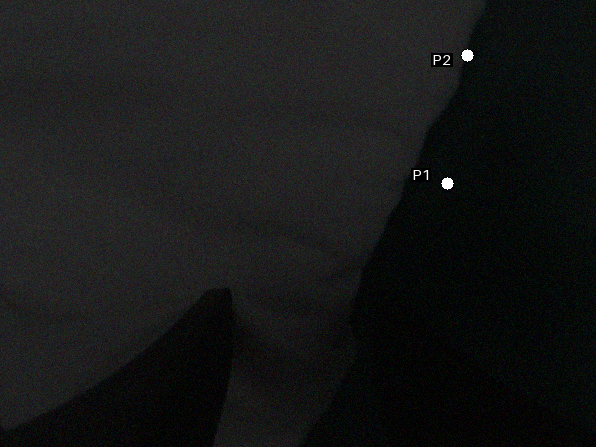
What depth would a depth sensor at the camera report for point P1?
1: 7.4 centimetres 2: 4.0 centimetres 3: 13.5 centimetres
3

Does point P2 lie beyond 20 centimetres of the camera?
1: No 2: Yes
1

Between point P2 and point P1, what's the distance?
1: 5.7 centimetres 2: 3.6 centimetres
2

